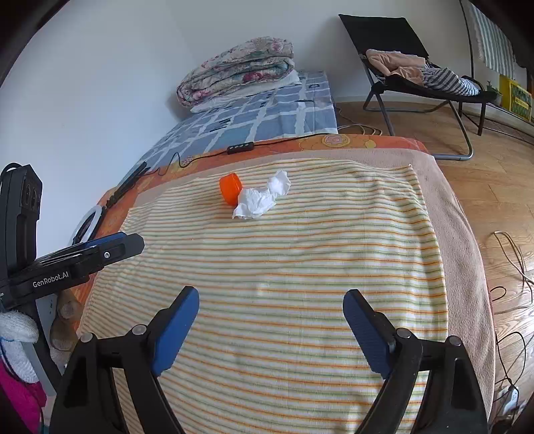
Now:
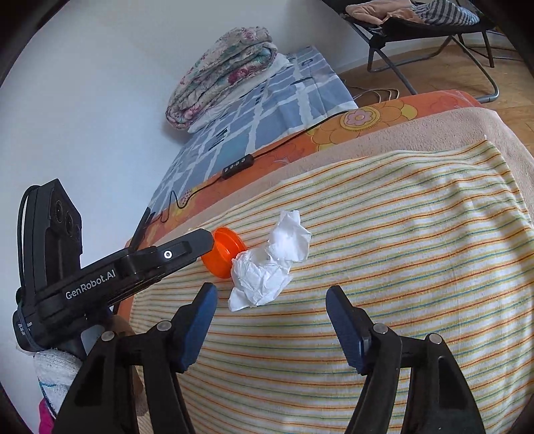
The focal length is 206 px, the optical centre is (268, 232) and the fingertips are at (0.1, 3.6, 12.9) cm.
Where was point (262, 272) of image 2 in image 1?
[261, 195]
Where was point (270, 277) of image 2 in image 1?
[265, 199]
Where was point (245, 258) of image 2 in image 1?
[251, 188]
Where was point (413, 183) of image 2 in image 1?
[351, 176]
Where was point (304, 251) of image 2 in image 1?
[285, 190]
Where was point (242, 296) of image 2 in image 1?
[244, 208]
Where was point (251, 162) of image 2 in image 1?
[252, 147]
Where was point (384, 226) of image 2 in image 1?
[330, 191]
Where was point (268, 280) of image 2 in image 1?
[263, 200]
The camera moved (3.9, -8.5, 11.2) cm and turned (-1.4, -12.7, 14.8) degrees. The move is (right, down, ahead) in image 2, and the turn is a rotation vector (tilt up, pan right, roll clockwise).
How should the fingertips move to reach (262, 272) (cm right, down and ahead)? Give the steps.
Match in image 1: (261, 195)
Lens distortion: small
Without the rotation = (261, 195) rotated by (1.4, 12.7, -14.8) degrees = (297, 186)
Parallax in y = 186 - 272 = -86 px
Pixels from centre = 186 - 232 = -46 px
Depth = (focal length · move down - pixels from centre · move ahead) / parallax = (206 · (-8.5) - (-46) · 11.2) / (-86) = (-1751 - (-515.2)) / (-86) = -1235.8 / (-86) = 14.4 cm
Right of the camera = (x - centre x) · depth / focal length = (262 - 268) · 14.4 / 206 = -0.4 cm
Down from the camera = (y - centre y) · depth / focal length = (272 - 232) · 14.4 / 206 = 2.8 cm
Offset = (right, down, depth) - fingertips = (-0.4, 2.8, 14.4) - (0.1, 3.6, 12.9) = (-0.5, -0.8, 1.5) cm
Between the fingers? no
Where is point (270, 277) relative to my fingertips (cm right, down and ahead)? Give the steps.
Match in image 1: (265, 199)
Lens distortion: small
Without the rotation = (265, 199) rotated by (1.4, 12.7, -14.8) degrees = (302, 189)
Parallax in y = 189 - 277 = -88 px
Pixels from centre = 189 - 232 = -43 px
Depth = (focal length · move down - pixels from centre · move ahead) / parallax = (206 · (-8.5) - (-43) · 11.2) / (-88) = (-1751 - (-481.6)) / (-88) = -1269.4 / (-88) = 14.4 cm
Right of the camera ≈ 0.1 cm
Down from the camera ≈ 3.3 cm
Offset = (right, down, depth) - fingertips = (0.1, 3.3, 14.4) - (0.1, 3.6, 12.9) = (0.0, -0.3, 1.5) cm
Between the fingers? no
